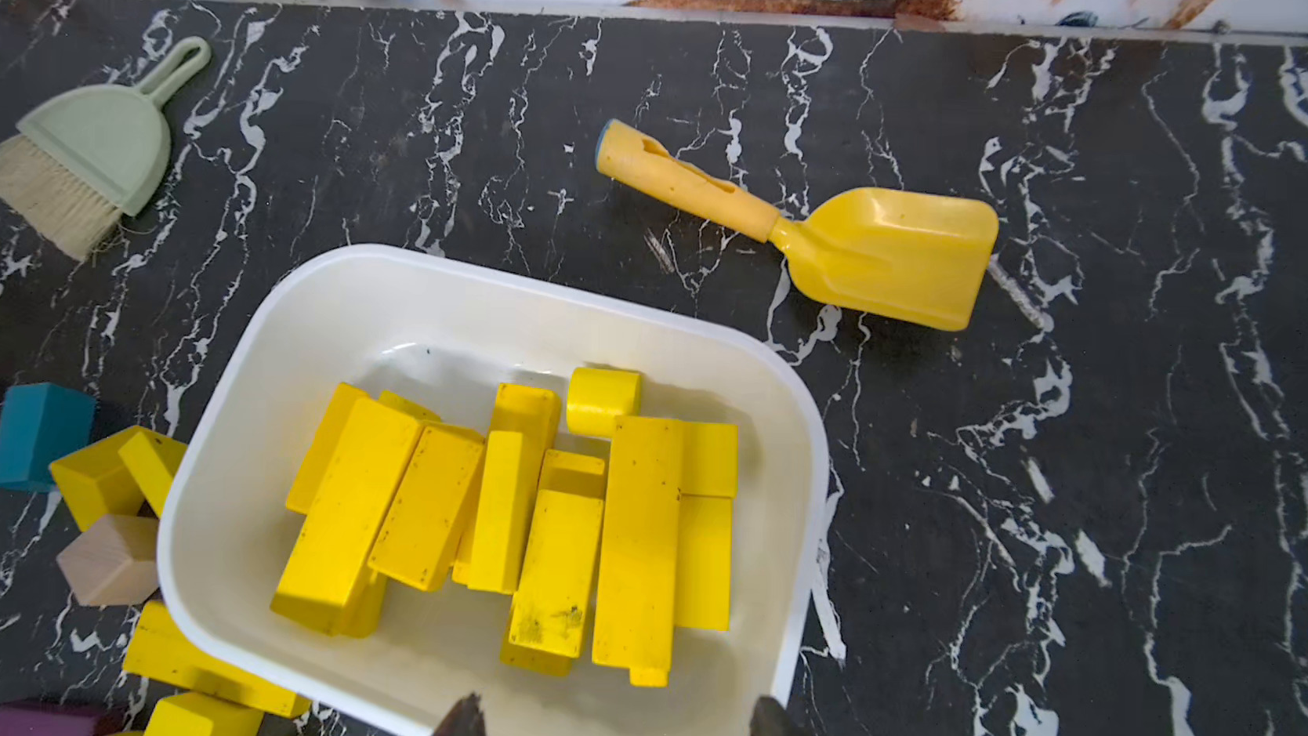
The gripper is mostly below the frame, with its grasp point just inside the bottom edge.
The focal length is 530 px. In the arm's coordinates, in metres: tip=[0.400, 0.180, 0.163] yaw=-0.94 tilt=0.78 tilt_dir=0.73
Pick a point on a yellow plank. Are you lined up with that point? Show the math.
Yellow plank: at (549, 607)
Spot straight below the gripper: (648, 666)
Offset right in the picture ≈ -0.041 m
Offset up in the picture ≈ 0.019 m
Picture right, in the arm's axes = (cos(yaw), sin(yaw)) = (cos(-0.94), sin(-0.94)) = (0.590, -0.808)
Picture up, in the arm's axes = (-sin(yaw), cos(yaw)) = (0.808, 0.590)
Move = offset right × picture right + offset up × picture up = -0.041 × (0.590, -0.808) + 0.019 × (0.808, 0.590) = (-0.009, 0.044) m
Goal = tip + move = (0.400, 0.180) + (-0.009, 0.044) = (0.391, 0.224) m
Length of the move = √((-0.009)² + 0.044²) = 0.045 m
Lined up (within 0.02 m)? 0.045 ≥ 0.02, so no
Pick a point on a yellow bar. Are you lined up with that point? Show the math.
Yellow bar: at (324, 581)
Spot straight below the gripper: (648, 666)
Offset right in the picture ≈ -0.131 m
Offset up in the picture ≈ 0.028 m
Picture right, in the arm's axes = (cos(yaw), sin(yaw)) = (cos(-0.94), sin(-0.94)) = (0.590, -0.808)
Picture up, in the arm's axes = (-sin(yaw), cos(yaw)) = (0.808, 0.590)
Move = offset right × picture right + offset up × picture up = -0.131 × (0.590, -0.808) + 0.028 × (0.808, 0.590) = (-0.055, 0.122) m
Goal = tip + move = (0.400, 0.180) + (-0.055, 0.122) = (0.345, 0.302) m
Length of the move = √((-0.055)² + 0.122²) = 0.134 m
Lined up (within 0.02 m)? 0.134 ≥ 0.02, so no
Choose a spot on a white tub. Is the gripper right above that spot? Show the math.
White tub: at (382, 316)
Spot straight below the gripper: (648, 666)
Offset right in the picture ≈ -0.128 m
Offset up in the picture ≈ 0.144 m
Picture right, in the arm's axes = (cos(yaw), sin(yaw)) = (cos(-0.94), sin(-0.94)) = (0.590, -0.808)
Picture up, in the arm's axes = (-sin(yaw), cos(yaw)) = (0.808, 0.590)
Move = offset right × picture right + offset up × picture up = -0.128 × (0.590, -0.808) + 0.144 × (0.808, 0.590) = (0.041, 0.188) m
Goal = tip + move = (0.400, 0.180) + (0.041, 0.188) = (0.441, 0.368) m
Length of the move = √(0.041² + 0.188²) = 0.192 m
Lined up (within 0.02 m)? 0.192 ≥ 0.02, so no
